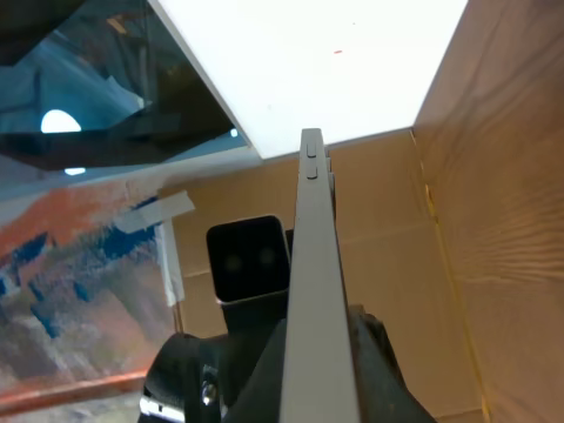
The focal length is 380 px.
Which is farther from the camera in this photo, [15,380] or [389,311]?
[15,380]

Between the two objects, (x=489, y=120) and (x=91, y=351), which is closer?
(x=489, y=120)

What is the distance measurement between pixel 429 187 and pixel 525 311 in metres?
0.366

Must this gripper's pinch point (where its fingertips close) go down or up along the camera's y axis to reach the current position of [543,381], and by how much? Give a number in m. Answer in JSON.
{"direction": "down", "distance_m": 0.183}

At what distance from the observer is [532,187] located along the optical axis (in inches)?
15.58

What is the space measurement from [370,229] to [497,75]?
446 mm

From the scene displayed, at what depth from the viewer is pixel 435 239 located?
0.789 m

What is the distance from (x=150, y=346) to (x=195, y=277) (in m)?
0.175

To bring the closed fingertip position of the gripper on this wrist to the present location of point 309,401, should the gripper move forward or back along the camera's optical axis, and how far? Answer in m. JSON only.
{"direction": "back", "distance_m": 0.036}

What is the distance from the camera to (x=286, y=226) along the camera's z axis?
33.07 inches

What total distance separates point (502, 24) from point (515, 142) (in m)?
0.128

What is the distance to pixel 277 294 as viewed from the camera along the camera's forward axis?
7.78 inches

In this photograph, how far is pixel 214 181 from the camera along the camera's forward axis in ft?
2.910

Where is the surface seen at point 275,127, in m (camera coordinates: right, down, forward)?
(-0.011, -0.163, 0.744)

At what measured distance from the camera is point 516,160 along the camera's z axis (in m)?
0.417

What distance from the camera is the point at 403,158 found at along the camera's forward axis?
0.823 metres

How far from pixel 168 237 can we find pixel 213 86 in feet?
1.358

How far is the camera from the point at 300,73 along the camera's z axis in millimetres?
567

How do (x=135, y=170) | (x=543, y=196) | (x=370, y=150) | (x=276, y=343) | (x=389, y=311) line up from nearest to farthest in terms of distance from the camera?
(x=276, y=343) → (x=543, y=196) → (x=389, y=311) → (x=370, y=150) → (x=135, y=170)

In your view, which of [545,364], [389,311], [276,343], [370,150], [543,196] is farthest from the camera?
[370,150]

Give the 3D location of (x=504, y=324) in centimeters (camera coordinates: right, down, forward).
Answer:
(33.4, 17.0, 54.7)

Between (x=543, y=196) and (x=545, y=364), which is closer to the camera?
(x=543, y=196)

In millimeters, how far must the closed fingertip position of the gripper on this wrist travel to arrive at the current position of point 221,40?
465

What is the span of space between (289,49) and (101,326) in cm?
72.2

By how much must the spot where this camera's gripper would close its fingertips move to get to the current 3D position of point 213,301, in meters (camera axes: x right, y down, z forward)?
(-0.153, 0.159, 0.740)

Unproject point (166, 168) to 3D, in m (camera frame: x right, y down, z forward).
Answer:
(-0.268, -0.101, 0.911)

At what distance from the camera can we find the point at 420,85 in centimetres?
64.6
